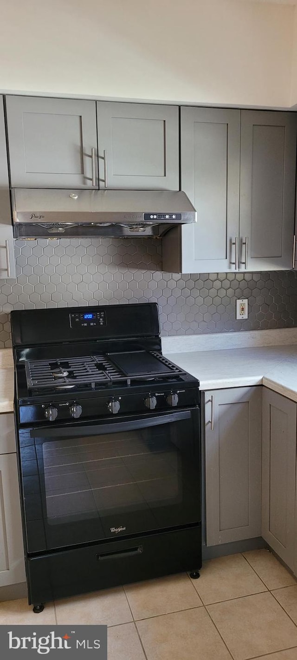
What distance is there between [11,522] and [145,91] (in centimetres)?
192

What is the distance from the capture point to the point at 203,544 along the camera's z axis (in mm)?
2348

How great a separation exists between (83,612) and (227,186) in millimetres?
2016

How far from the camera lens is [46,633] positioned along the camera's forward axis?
76.9 inches

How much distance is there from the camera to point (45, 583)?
2.09m

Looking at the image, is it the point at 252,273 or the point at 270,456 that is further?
the point at 252,273

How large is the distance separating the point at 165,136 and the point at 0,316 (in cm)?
118

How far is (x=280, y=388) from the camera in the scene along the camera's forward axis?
2.13 metres

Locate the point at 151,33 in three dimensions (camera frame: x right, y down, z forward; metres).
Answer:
(0.02, -1.29, 2.19)

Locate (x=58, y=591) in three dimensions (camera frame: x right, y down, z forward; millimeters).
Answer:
(-378, 1091, 2107)

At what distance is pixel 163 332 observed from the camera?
2781 millimetres

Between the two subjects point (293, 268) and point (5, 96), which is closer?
point (5, 96)

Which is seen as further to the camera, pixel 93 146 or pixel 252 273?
pixel 252 273

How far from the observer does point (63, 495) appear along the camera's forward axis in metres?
2.06

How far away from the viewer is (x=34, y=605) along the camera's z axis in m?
2.09

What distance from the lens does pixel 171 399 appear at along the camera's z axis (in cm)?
211

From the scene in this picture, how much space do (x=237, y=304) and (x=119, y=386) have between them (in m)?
1.10

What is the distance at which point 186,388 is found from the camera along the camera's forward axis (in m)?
2.15

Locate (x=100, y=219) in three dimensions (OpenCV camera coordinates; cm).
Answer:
(-21, -48, 218)

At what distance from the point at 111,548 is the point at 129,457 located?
0.41 meters

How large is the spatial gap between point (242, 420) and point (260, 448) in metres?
0.18
